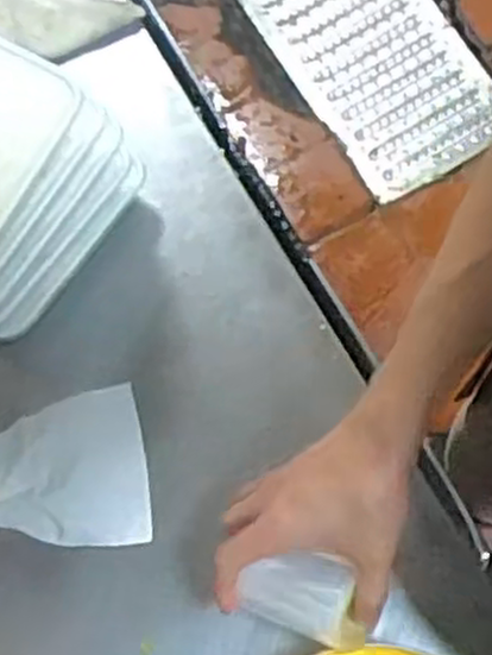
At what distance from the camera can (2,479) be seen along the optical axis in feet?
2.018

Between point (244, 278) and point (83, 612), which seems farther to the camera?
point (244, 278)

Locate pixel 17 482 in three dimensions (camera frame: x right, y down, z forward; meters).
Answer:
(-0.154, 0.105, 0.615)

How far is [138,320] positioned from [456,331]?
0.312 meters

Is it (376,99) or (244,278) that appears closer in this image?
(244,278)

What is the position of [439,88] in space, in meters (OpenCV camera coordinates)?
(0.339, -0.413, 1.620)

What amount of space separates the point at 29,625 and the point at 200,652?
0.121m

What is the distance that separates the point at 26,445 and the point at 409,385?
289 mm

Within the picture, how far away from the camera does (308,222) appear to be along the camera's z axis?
1547 millimetres

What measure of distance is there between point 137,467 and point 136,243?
0.580 ft

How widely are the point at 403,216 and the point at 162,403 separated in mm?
937

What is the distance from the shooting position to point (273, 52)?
5.504ft

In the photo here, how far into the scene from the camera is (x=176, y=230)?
2.284 feet

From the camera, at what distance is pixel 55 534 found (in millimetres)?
614

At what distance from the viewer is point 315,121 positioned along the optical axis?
1617 mm

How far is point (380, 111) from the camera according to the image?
5.308ft

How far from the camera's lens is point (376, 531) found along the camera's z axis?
1.583ft

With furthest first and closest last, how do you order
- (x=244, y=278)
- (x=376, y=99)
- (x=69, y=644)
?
(x=376, y=99), (x=244, y=278), (x=69, y=644)

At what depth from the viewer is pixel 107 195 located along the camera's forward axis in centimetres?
64.5

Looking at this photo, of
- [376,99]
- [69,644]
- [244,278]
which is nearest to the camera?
[69,644]

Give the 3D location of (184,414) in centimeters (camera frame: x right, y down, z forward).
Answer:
(-4.6, 6.7, 68.8)

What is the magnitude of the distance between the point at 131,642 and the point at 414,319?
0.306m

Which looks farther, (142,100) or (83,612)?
(142,100)
